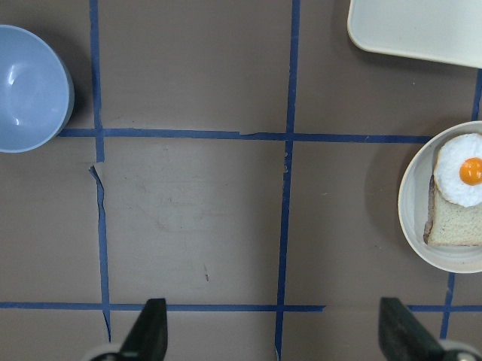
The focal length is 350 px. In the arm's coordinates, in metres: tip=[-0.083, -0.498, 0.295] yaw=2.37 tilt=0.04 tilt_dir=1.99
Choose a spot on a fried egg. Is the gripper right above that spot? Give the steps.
Fried egg: at (457, 172)
Going straight down, the gripper lands at: (244, 196)
Error right in the image ≈ 0.265 m
Error up in the image ≈ 0.027 m
Image right, in the arm's axes = (cos(yaw), sin(yaw)) = (cos(2.37), sin(2.37)) = (-0.717, 0.697)
Image up, in the arm's axes = (-sin(yaw), cos(yaw)) = (-0.697, -0.717)
Move = error right * image right + error up * image up = 0.265 * (-0.717, 0.697) + 0.027 * (-0.697, -0.717) = (-0.209, 0.165) m
Goal = tip + move = (-0.083, -0.498) + (-0.209, 0.165) = (-0.292, -0.333) m
Distance to move = sqrt((-0.209)^2 + 0.165^2) = 0.266 m
Lined up (within 0.02 m)? 0.266 >= 0.02, so no
